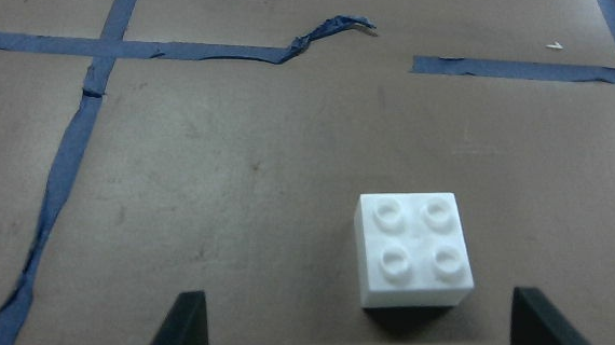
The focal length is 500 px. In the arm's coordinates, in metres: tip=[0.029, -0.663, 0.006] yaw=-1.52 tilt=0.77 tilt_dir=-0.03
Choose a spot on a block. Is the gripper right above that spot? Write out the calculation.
Block: pixel (414, 249)
Going straight down, the gripper lands at: (356, 302)
Offset right in the picture ≈ 0.017 m
Offset up in the picture ≈ 0.010 m
Picture right, in the arm's axes = (cos(yaw), sin(yaw)) = (cos(-1.52), sin(-1.52)) = (0.051, -0.999)
Picture up, in the arm's axes = (-sin(yaw), cos(yaw)) = (0.999, 0.051)
Move = offset right × picture right + offset up × picture up = 0.017 × (0.051, -0.999) + 0.010 × (0.999, 0.051) = (0.011, -0.016) m
New position = tip + move = (0.029, -0.663) + (0.011, -0.016) = (0.040, -0.679) m
Distance to move = √(0.011² + (-0.016)²) = 0.019 m
Lined up (within 0.02 m)? 0.019 < 0.02, so yes
